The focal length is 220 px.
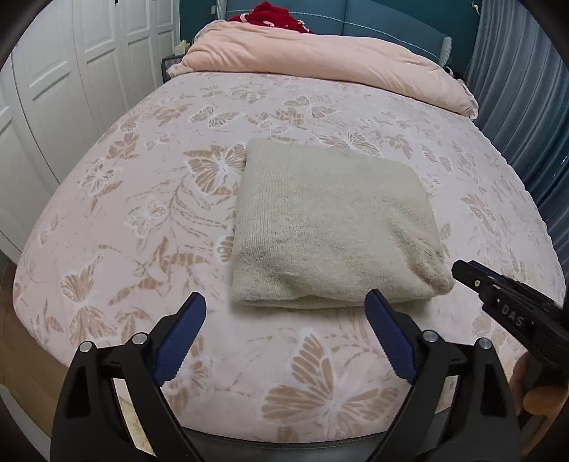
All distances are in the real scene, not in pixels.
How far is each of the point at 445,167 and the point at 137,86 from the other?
1771 mm

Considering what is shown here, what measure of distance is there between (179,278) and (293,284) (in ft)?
0.44

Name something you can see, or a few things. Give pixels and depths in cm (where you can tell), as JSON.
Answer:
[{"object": "red garment", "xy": [274, 15]}, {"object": "rolled pink duvet", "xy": [320, 67], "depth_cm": 71.0}, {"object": "pink butterfly-print bed", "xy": [142, 198], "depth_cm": 28.9}, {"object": "cream knitted garment", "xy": [330, 227], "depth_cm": 21.1}]

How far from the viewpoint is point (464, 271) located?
0.14 meters

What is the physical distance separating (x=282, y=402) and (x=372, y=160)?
0.34m

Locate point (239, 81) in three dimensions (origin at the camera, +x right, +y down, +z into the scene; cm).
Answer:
(-15.9, -52.9, 63.3)

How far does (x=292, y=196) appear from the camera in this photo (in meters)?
0.23

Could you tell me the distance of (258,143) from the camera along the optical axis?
32.6 cm

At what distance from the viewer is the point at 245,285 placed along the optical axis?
0.19 meters

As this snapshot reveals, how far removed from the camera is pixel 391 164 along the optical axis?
30.8cm

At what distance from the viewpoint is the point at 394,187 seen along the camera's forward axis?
271mm

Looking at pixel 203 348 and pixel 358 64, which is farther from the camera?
pixel 358 64

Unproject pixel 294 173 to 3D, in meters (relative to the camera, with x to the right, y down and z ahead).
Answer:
(0.012, -0.069, 0.259)

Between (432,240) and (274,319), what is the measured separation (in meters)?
0.20

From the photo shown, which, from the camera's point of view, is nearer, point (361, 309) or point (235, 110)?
point (361, 309)

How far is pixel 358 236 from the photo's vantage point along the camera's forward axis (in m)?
0.21

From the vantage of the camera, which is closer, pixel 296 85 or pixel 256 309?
pixel 256 309

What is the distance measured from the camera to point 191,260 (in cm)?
24.3
